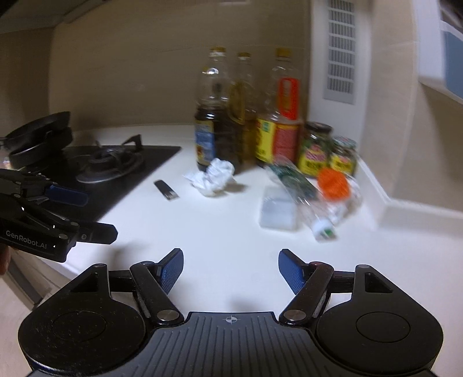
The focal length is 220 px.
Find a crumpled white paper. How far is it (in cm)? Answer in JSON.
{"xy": [214, 177], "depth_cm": 40.4}
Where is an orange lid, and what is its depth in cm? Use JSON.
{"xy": [333, 184], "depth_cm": 33.3}
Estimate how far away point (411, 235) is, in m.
0.29
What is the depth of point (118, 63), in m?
0.64
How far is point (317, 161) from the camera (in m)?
0.45
